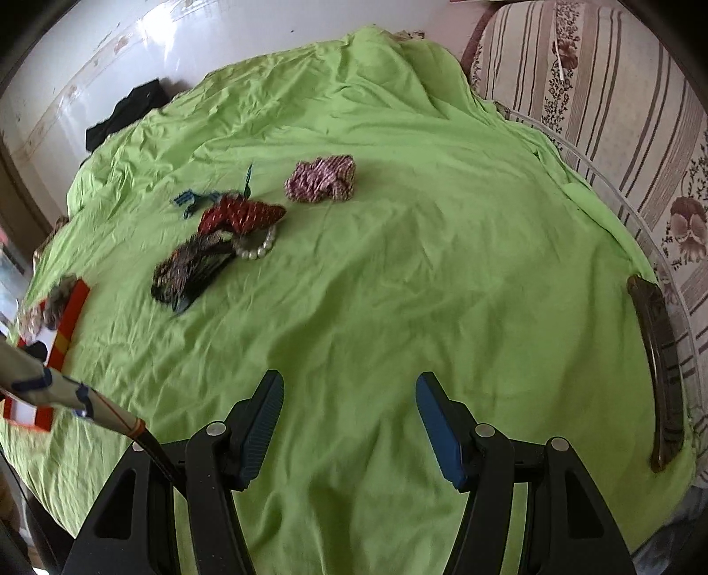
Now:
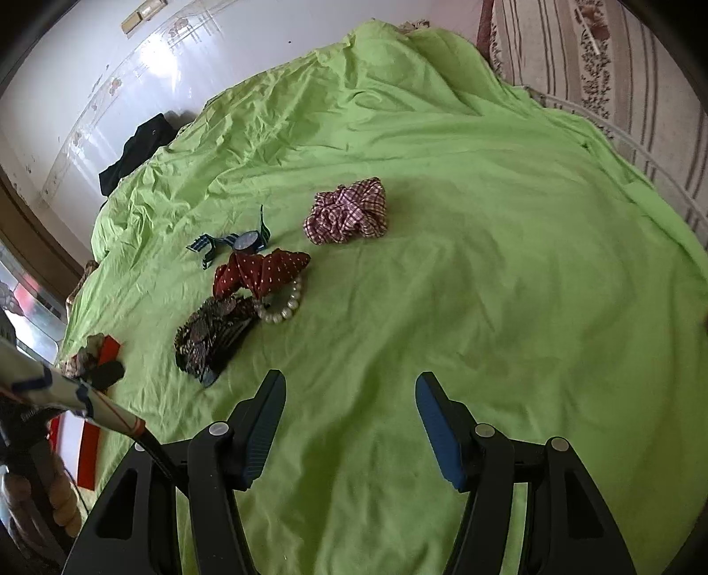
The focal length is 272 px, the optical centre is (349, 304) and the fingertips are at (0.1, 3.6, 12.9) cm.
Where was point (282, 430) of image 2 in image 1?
[249, 338]
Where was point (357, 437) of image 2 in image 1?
[319, 340]
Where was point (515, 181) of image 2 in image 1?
[466, 171]
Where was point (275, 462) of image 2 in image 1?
[243, 366]
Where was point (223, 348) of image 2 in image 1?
[200, 278]
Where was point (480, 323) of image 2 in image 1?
[422, 262]
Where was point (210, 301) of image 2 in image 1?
[195, 236]
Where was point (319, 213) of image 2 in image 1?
[299, 176]
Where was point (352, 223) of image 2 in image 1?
[325, 185]
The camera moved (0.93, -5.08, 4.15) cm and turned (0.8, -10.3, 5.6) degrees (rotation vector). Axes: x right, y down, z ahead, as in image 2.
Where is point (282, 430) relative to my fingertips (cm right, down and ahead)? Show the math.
Same point in image 1: (249, 338)
Lens distortion: too large to triangulate
Estimated depth ~ 16.9 cm
Right of the camera ~ -4.6 cm
Down from the camera ~ 8.7 cm
From the fingertips = (right, down, depth) - fingertips = (-4.6, 8.7, 16.9) - (0.1, 3.6, 12.9) = (-4.7, 5.1, 4.0) cm
Between the fingers? no
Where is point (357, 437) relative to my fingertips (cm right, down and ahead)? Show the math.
Same point in image 1: (319, 340)
Lens distortion: too large to triangulate
Estimated depth ~ 14.7 cm
Right of the camera ~ 0.5 cm
Down from the camera ~ 7.8 cm
From the fingertips = (right, down, depth) - fingertips = (0.5, 7.8, 14.7) - (0.1, 3.6, 12.9) = (0.4, 4.2, 1.8) cm
Between the fingers? no
